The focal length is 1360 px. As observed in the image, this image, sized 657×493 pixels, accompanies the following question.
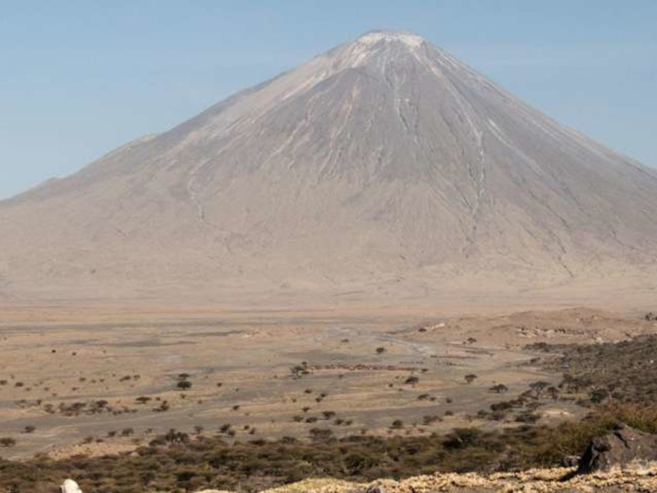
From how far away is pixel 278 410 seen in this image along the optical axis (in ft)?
145

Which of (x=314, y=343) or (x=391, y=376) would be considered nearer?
(x=391, y=376)

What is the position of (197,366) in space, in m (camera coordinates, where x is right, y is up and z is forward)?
(-6.07, -5.55, 63.58)

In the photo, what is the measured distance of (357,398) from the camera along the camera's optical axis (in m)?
47.0

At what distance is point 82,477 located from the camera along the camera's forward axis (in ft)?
90.9

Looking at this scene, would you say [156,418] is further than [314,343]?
No

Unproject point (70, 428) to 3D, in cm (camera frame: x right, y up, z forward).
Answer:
(-749, -529, 4000)

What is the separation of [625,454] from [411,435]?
78.5 feet

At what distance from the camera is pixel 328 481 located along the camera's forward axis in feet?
48.2

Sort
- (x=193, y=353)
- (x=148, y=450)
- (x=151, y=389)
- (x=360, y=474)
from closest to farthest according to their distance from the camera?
(x=360, y=474) < (x=148, y=450) < (x=151, y=389) < (x=193, y=353)

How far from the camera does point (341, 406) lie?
44.8 metres

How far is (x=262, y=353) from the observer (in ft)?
232

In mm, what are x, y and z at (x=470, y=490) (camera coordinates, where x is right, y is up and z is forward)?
(1127, -1933, 10701)

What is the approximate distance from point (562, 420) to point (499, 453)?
9.76 metres

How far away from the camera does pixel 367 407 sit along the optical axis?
4435 centimetres

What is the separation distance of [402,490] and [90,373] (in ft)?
165

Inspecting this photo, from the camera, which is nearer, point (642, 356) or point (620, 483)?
point (620, 483)

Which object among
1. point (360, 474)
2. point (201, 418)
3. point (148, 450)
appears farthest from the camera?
point (201, 418)

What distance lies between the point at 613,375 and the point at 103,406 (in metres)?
20.2

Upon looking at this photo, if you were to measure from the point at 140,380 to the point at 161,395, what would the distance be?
6.62 metres

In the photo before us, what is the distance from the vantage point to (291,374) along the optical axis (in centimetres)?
5817

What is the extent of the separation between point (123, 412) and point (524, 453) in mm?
21403

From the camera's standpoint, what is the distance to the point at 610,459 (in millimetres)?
11453
